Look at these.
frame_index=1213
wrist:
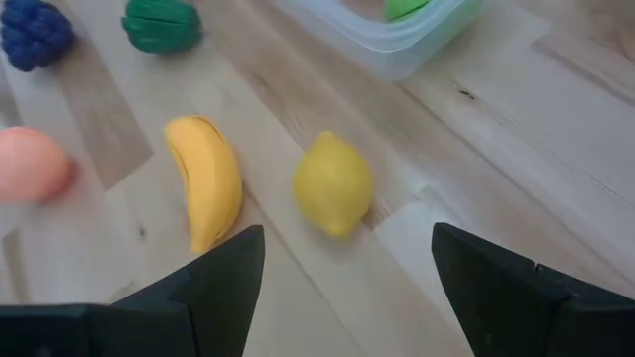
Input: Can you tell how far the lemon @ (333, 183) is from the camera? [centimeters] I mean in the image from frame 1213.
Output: 16.0 cm
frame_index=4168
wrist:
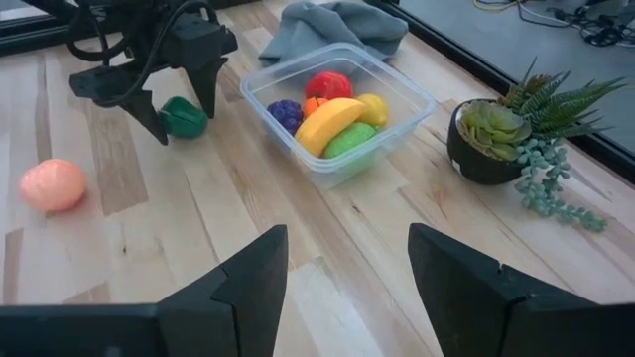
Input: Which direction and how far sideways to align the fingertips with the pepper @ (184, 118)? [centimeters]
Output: 17.2 cm left
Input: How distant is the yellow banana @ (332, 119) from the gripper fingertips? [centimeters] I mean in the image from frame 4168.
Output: 23.7 cm
